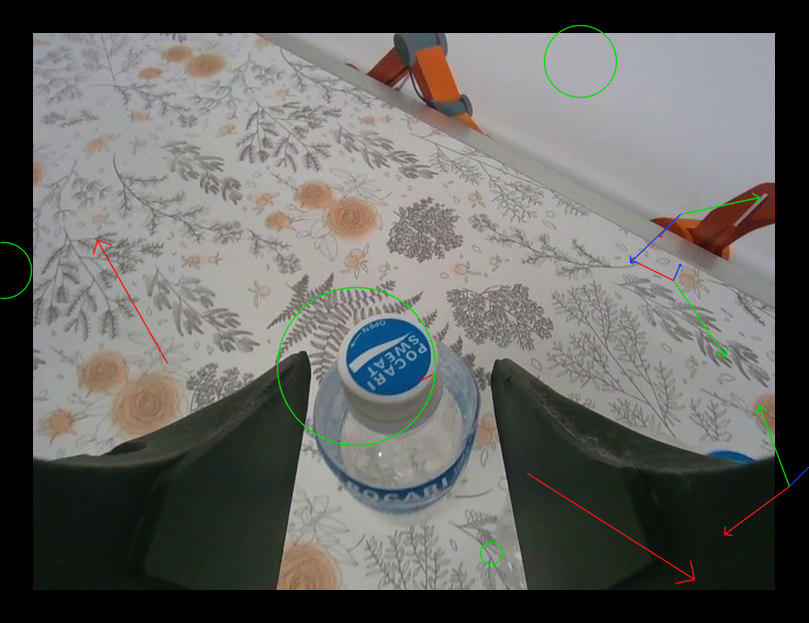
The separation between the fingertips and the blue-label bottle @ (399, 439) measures 23 millimetres.
